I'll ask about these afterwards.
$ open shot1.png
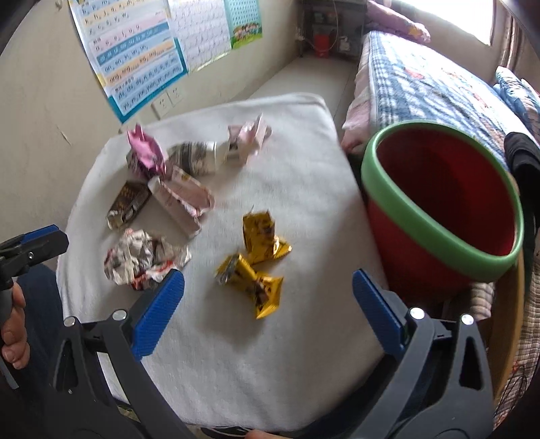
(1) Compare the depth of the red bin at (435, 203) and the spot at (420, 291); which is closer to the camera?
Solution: the spot at (420, 291)
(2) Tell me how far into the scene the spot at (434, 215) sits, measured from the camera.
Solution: Depth: 29.2 centimetres.
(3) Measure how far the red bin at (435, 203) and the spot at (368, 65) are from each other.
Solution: Estimated: 51.5 centimetres.
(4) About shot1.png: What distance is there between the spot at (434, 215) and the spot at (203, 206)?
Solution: The distance is about 38.9 centimetres.
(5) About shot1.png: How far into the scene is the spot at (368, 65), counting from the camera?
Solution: Looks like 49.7 centimetres.
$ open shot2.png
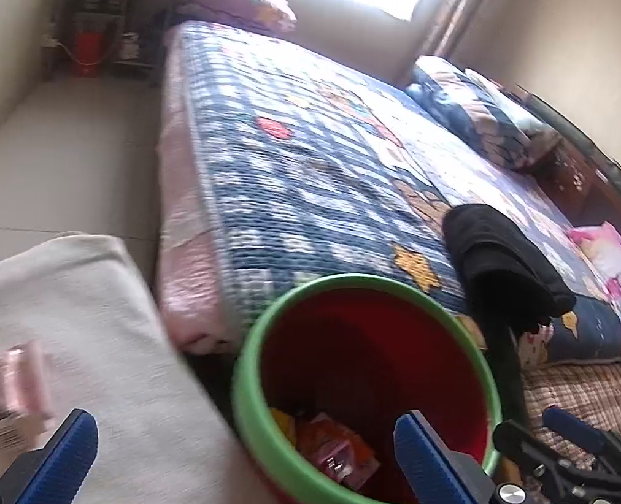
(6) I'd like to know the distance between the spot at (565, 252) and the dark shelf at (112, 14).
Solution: My estimate is 251.7 centimetres.
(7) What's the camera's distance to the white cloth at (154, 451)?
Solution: Approximately 24.5 centimetres.
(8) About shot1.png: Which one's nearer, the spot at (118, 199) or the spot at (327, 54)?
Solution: I'd say the spot at (118, 199).
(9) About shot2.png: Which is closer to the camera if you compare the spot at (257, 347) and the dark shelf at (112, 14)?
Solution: The spot at (257, 347) is the nearer one.
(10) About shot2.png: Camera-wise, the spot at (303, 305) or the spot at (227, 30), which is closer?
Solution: That's the spot at (303, 305).
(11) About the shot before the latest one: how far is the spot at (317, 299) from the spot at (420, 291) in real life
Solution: Somewhere around 12.1 centimetres.
